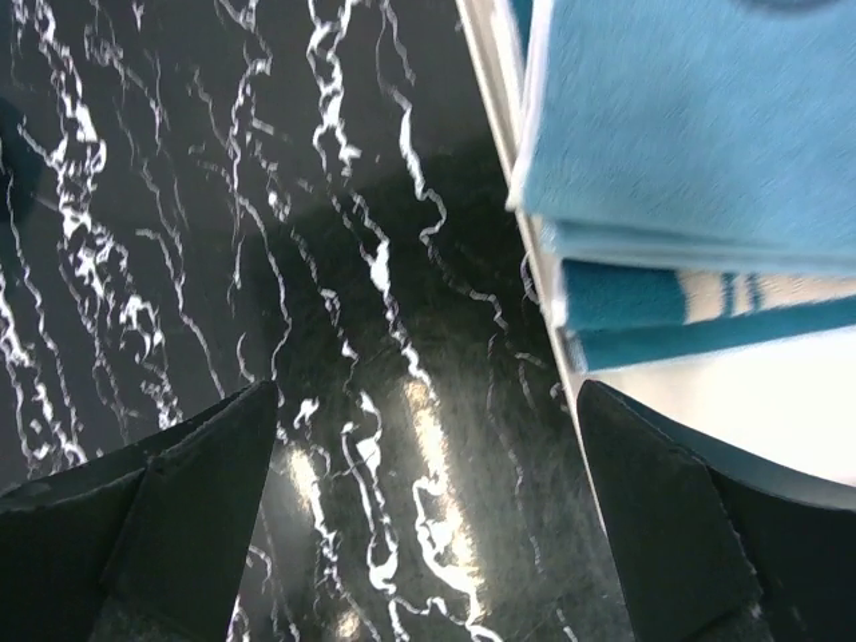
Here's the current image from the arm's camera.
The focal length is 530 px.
[request] Left or right of the claw is the blue towel @ x=690, y=126?
(1) right
(2) left
[reply] 1
[request] Would the hand remain short of the blue towel @ x=690, y=126 following a 200 millimetres forward move along its axis?
(1) No
(2) Yes
[reply] 1
